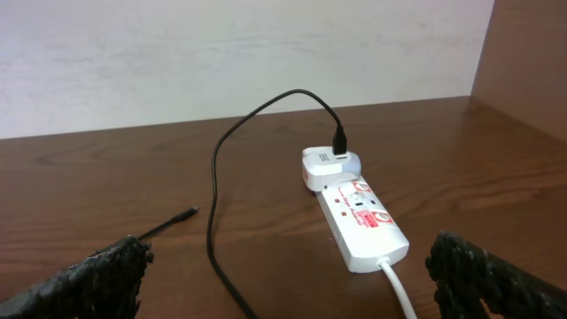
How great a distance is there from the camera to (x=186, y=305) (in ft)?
0.841

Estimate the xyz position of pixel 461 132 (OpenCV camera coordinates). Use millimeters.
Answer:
(331, -47, 524)

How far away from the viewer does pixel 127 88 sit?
0.545 meters

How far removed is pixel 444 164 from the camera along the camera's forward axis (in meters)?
0.436

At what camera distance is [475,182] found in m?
0.395

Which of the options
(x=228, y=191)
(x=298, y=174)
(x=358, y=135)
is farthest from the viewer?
(x=358, y=135)

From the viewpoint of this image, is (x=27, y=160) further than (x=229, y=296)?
Yes

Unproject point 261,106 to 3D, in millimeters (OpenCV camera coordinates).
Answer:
(-40, -108, 608)

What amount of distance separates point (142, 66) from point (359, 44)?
1.388 feet

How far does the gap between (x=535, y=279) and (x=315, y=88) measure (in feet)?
1.887

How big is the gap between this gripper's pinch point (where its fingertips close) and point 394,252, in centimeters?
21.5

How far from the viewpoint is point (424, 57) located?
0.618 metres

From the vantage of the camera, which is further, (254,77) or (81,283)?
(254,77)

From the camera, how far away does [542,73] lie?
50.6 cm

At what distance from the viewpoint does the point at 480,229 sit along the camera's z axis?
0.322 m

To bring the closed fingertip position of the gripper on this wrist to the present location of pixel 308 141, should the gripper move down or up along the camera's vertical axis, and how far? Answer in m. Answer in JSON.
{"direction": "up", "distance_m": 0.064}

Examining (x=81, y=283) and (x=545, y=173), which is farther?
(x=545, y=173)

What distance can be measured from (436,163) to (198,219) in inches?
14.02

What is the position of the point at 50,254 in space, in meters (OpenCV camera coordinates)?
(-0.254, 0.107, 0.313)

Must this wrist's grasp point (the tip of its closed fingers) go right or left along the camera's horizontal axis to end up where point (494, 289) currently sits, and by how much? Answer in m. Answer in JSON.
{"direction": "right", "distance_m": 0.052}

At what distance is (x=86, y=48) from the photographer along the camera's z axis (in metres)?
0.501

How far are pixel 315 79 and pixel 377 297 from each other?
0.452m

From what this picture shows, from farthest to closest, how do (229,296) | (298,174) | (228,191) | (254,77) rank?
1. (254,77)
2. (298,174)
3. (228,191)
4. (229,296)

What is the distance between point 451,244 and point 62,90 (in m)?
0.653

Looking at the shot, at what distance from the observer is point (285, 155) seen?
473 millimetres

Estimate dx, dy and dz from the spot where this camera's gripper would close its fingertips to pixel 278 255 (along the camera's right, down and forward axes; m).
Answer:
(-0.002, 0.067, 0.205)

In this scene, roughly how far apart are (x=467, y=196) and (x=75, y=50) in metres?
0.660
